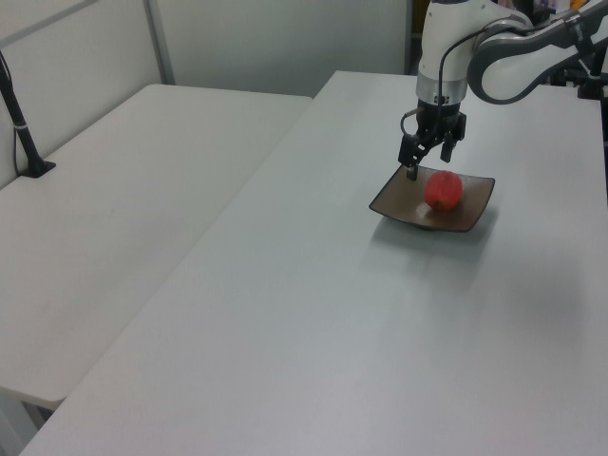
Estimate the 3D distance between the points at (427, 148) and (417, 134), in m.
0.04
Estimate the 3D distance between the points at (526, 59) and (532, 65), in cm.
1.2
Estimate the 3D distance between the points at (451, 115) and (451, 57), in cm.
12.0
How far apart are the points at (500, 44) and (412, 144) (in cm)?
25.0
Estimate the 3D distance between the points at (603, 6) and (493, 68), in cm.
15.8
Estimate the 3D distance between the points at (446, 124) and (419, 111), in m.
0.05
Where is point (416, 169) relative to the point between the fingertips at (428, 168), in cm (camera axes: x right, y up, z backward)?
-3.3, -0.6, 4.5
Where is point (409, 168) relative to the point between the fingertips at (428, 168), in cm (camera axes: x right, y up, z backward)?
-4.5, -0.4, 4.0
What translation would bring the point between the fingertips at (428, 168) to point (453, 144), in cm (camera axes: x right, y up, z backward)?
4.4, 4.4, 1.8
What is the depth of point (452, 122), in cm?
103.6
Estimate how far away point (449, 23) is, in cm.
90.0
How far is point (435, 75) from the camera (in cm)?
96.4
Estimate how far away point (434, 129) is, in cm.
104.0
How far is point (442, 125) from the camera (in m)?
1.03
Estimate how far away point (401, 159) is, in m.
1.08
